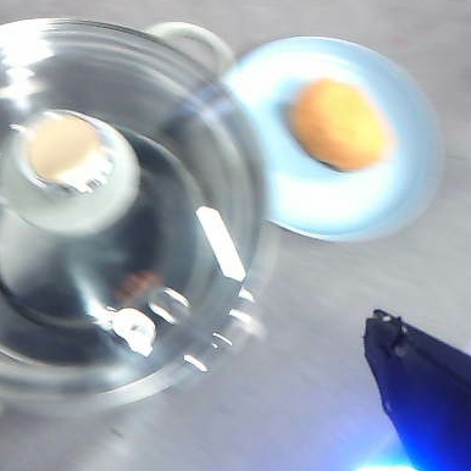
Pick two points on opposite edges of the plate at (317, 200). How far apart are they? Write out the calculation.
Physical size ≈ 20.3 cm
Edge pixels: (310, 36), (374, 237)
Apparent size = √((374 − 310)² + (237 − 36)²) = 211 px
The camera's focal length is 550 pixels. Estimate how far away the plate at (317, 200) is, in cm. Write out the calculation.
Distance from the camera = focal length × physical size ÷ apparent size = 550 × 20.3 ÷ 211 = 52.9 cm
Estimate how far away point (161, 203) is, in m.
0.419
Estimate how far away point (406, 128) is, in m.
0.517
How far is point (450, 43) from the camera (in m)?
0.564
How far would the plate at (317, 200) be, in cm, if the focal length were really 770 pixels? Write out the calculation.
Distance from the camera = focal length × physical size ÷ apparent size = 770 × 20.3 ÷ 211 = 74.1 cm
